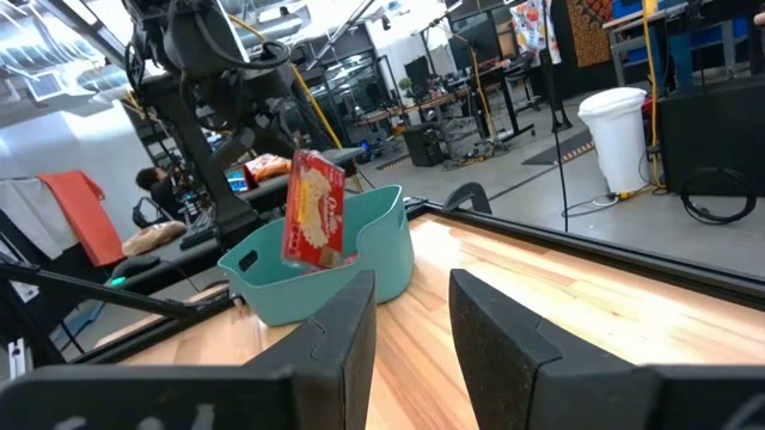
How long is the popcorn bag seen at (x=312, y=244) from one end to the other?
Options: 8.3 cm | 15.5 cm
15.5 cm

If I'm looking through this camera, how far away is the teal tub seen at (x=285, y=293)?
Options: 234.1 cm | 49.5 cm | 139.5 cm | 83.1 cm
49.5 cm

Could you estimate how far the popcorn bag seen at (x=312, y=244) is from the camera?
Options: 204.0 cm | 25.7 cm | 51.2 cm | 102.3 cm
51.2 cm

